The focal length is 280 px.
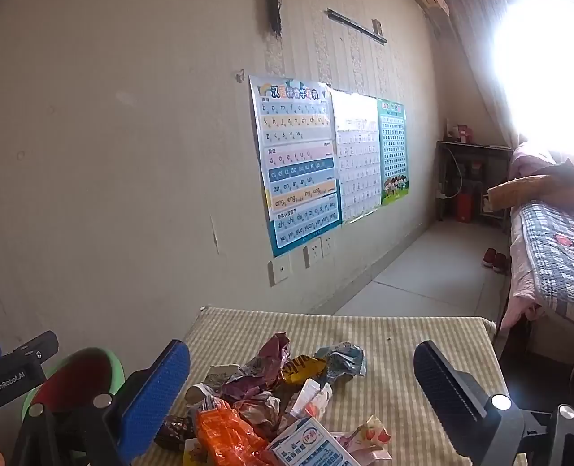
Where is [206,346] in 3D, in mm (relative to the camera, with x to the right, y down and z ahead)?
(-145, 196, 443)

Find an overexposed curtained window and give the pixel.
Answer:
(552, 64)

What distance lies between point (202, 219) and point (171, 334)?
32.4cm

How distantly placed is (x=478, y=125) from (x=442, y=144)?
0.499m

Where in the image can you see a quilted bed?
(570, 261)

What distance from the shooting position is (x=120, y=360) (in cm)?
56.2

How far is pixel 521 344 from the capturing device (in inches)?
16.17

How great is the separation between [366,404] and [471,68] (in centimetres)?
285.4

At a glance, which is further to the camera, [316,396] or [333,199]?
[333,199]

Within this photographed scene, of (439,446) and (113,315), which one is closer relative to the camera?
(439,446)

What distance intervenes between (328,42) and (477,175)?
6.490ft

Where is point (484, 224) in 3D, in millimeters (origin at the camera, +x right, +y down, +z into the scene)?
(1788, -133, 2059)

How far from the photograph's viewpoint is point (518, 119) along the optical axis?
1.667 m

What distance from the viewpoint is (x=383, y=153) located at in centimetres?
135.1

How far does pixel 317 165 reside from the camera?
0.999m

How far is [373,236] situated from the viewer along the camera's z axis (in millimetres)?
1405

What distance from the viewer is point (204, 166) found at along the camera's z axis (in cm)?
68.6

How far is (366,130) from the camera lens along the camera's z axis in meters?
1.203

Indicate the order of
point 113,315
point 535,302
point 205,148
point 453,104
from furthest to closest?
point 453,104 → point 205,148 → point 113,315 → point 535,302
